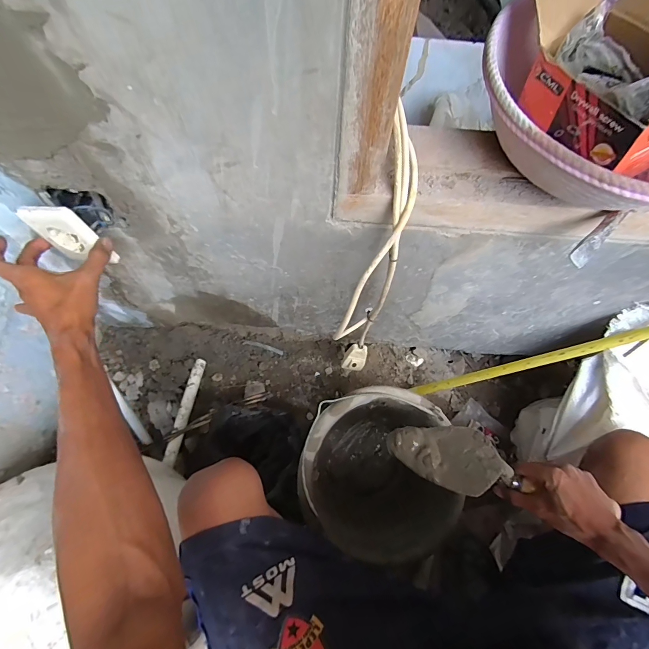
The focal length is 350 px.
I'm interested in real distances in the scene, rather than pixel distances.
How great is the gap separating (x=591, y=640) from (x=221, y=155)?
0.663 metres

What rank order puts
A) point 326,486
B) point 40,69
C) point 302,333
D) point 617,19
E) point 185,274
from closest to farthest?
point 40,69 → point 617,19 → point 185,274 → point 326,486 → point 302,333

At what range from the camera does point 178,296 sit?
594 mm

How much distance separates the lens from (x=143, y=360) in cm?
71.4

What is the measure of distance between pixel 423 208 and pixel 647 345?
44.4 cm

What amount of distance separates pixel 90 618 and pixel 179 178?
0.356m

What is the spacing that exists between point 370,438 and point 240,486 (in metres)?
0.368

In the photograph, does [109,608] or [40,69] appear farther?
[40,69]

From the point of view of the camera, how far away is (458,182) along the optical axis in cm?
36.7

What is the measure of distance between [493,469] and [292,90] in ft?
1.532

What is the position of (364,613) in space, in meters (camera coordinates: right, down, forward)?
(0.043, 0.311, 0.379)

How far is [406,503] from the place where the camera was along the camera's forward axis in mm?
687

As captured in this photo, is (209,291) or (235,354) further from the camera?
(235,354)

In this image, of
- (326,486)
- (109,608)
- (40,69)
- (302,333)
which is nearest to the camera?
(109,608)

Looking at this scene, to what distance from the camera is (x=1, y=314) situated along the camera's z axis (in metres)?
0.512

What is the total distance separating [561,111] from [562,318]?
375 mm

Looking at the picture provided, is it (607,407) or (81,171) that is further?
(607,407)

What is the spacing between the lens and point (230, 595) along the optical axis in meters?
0.343

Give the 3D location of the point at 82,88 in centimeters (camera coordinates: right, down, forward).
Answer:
(-18.9, -18.4, 27.4)

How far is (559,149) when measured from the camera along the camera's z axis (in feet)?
0.884

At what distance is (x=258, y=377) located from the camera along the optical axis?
0.731 metres

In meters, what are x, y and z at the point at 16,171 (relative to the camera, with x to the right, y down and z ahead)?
(-0.312, -0.156, 0.358)

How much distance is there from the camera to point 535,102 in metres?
0.327
